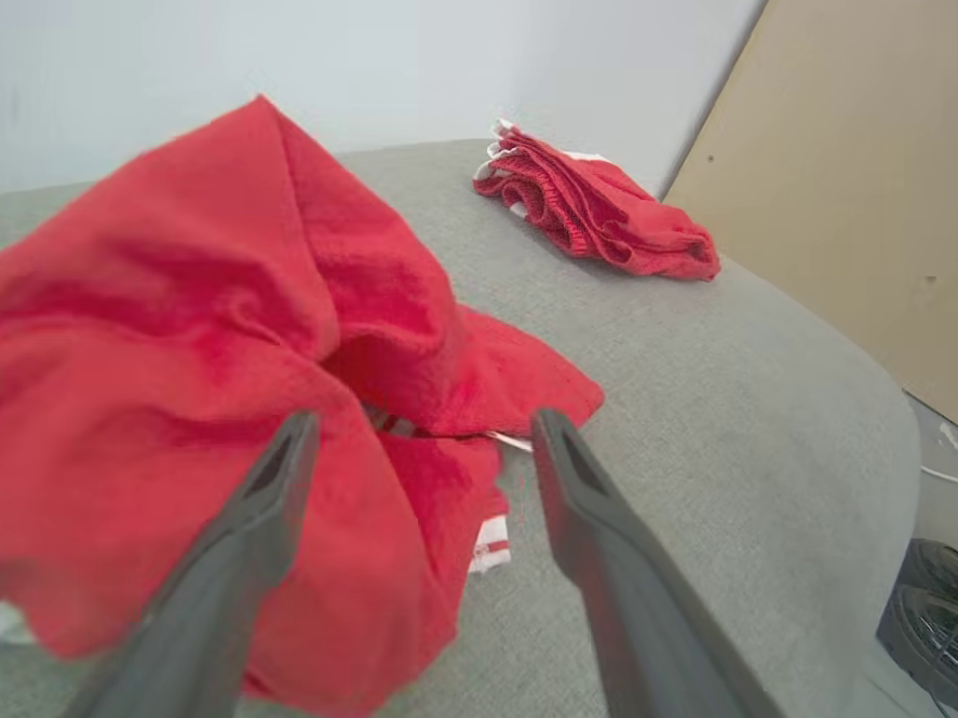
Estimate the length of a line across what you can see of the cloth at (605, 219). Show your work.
Physical span ≈ 18.4 cm
Endpoints: (493, 143), (693, 279)
Apparent span = √((693 − 493)² + (279 − 143)²) = 242 px
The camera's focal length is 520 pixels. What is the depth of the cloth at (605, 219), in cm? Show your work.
Distance from the camera = focal length × physical span / apparent span = 520 × 18.4 / 242 = 39.5 cm
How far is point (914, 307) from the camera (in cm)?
100.0
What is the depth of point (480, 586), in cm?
18.8
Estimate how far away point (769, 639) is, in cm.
21.5
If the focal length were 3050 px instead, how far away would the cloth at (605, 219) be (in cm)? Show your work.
Distance from the camera = focal length × physical span / apparent span = 3050 × 18.4 / 242 = 231.9 cm
